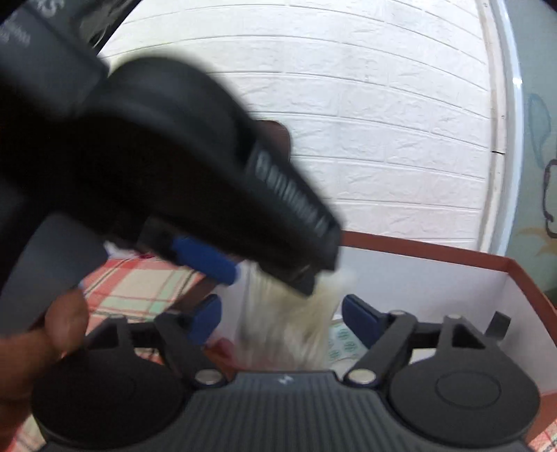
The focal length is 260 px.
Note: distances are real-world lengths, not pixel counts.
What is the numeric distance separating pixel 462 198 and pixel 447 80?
10.03 inches

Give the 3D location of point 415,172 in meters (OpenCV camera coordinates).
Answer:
(0.249, -0.130, 0.443)

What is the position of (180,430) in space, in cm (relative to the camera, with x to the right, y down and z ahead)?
(-2.0, 3.7, 3.7)

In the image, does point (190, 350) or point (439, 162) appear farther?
point (439, 162)

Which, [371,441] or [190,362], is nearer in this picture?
[371,441]

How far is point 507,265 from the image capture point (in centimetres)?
19.8

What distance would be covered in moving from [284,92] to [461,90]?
0.378 m

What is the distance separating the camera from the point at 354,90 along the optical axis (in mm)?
377

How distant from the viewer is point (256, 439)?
37 millimetres

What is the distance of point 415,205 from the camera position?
464 mm

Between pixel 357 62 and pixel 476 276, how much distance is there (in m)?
0.386

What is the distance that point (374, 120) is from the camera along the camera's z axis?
15.55 inches

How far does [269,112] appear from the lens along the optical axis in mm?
387

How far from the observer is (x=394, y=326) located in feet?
0.267

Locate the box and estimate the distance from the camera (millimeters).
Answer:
(435, 252), 222 millimeters

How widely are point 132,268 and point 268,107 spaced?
0.343 meters

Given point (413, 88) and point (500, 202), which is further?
point (500, 202)

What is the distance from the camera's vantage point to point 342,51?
356 millimetres
